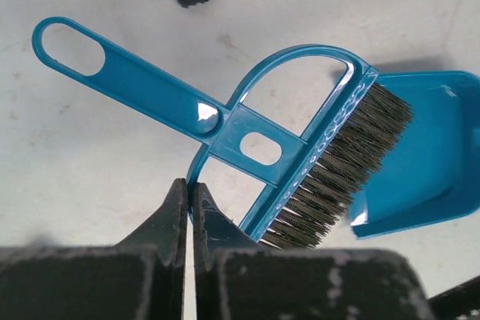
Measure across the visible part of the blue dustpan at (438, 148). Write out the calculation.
Actual size: about 12.1 cm
Edges: (422, 225), (456, 71)
Size in the image = sqrt((456 - 422)^2 + (225 - 71)^2) = 158 px
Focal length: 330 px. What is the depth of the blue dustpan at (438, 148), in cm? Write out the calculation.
Distance = focal length * actual size / size in the image = 330 * 12.1 / 158 = 25.3 cm
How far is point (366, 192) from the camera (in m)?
0.262
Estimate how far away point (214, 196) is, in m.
0.247
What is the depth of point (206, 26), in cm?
23.2
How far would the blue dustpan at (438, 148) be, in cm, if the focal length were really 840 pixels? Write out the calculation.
Distance = focal length * actual size / size in the image = 840 * 12.1 / 158 = 64.3 cm
